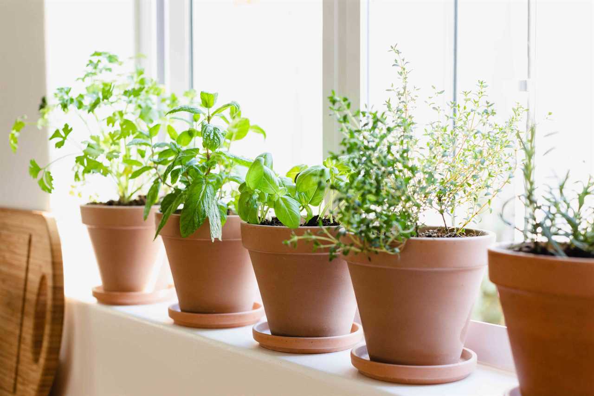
Please tell me the depth of the terracotta saucer seen at (413, 370) as seen from the camera.
Answer:
0.852 m
how far is it point (265, 236) to the terracotta saucer seen at (413, 370)
Answer:
0.209 m
Estimate the distance between the camera and the terracotta pot seen at (420, 298).
Answer:
0.836 m
closest to cam between point (429, 314) and point (577, 331)?
Answer:
point (577, 331)
How far into the scene is point (265, 236), counting from the camera?
Answer:
0.948 m
what is distance of point (485, 3) to the camera
Answer:
1.056 m
